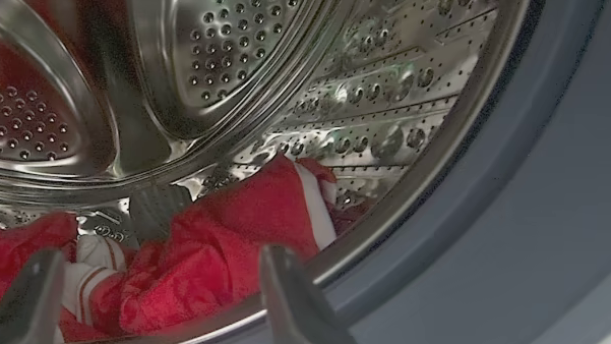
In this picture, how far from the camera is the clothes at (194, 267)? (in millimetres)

307 mm

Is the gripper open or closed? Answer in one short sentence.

The gripper is open, with its two fingers spread apart.

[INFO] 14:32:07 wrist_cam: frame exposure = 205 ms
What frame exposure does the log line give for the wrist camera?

205 ms

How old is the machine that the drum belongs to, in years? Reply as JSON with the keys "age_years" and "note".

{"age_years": null, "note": "The photo can't show how old the machine is."}

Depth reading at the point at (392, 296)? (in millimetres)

238 mm

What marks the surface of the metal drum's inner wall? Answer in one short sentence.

The shiny metal wall is dotted with many small holes.

